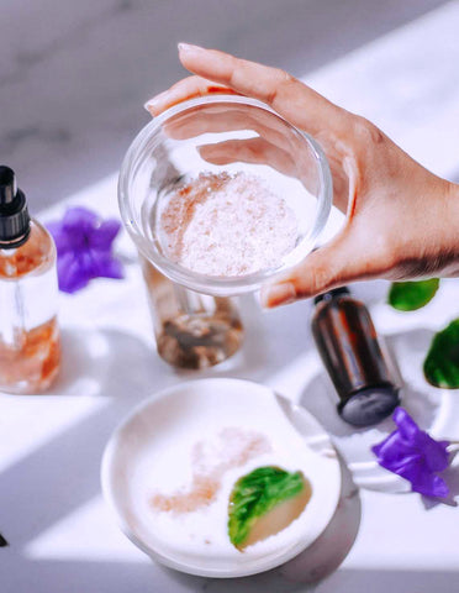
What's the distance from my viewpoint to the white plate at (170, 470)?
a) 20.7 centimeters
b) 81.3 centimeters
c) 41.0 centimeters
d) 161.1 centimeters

b)

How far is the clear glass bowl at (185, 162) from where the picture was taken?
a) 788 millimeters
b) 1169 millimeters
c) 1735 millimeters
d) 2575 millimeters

a)

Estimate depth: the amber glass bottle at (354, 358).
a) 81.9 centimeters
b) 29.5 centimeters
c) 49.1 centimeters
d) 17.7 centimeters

a)

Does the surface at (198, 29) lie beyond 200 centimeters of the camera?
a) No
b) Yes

a)

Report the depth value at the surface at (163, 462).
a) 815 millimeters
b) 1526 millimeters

a)

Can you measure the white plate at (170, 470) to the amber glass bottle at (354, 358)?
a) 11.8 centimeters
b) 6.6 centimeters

a)

